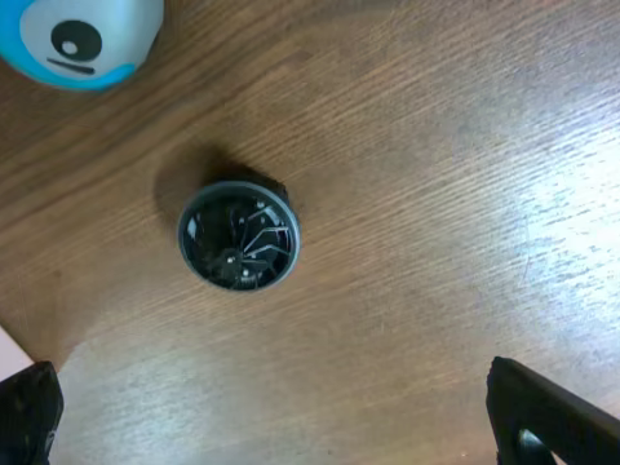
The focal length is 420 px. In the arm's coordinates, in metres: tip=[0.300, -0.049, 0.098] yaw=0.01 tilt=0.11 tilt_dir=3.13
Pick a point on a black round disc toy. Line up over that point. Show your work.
Black round disc toy: at (238, 230)
Spot straight below the gripper: (286, 229)
Gap right in the picture ~ -0.019 m
Gap up in the picture ~ -0.001 m
Picture right, in the arm's axes = (cos(yaw), sin(yaw)) = (cos(0.01), sin(0.01)) = (1.000, 0.010)
Picture up, in the arm's axes = (-sin(yaw), cos(yaw)) = (-0.010, 1.000)
Move = gap right * picture right + gap up * picture up = -0.019 * (1.000, 0.010) + (-0.001) * (-0.010, 1.000) = (-0.019, -0.001) m
Target = tip + move = (0.300, -0.049) + (-0.019, -0.001) = (0.281, -0.050) m
Length of the move = sqrt((-0.019)**2 + (-0.001)**2) = 0.019 m
Lined up to begin with (within 0.02 m)? 0.019 < 0.02, so yes
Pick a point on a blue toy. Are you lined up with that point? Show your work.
Blue toy: at (75, 43)
Spot straight below the gripper: (286, 229)
Gap right in the picture ~ -0.061 m
Gap up in the picture ~ 0.071 m
Picture right, in the arm's axes = (cos(yaw), sin(yaw)) = (cos(0.01), sin(0.01)) = (1.000, 0.010)
Picture up, in the arm's axes = (-sin(yaw), cos(yaw)) = (-0.010, 1.000)
Move = gap right * picture right + gap up * picture up = -0.061 * (1.000, 0.010) + 0.071 * (-0.010, 1.000) = (-0.062, 0.070) m
Target = tip + move = (0.300, -0.049) + (-0.062, 0.070) = (0.238, 0.021) m
Length of the move = sqrt((-0.062)**2 + 0.070**2) = 0.094 m
Lined up (within 0.02 m)? 0.094 >= 0.02, so no
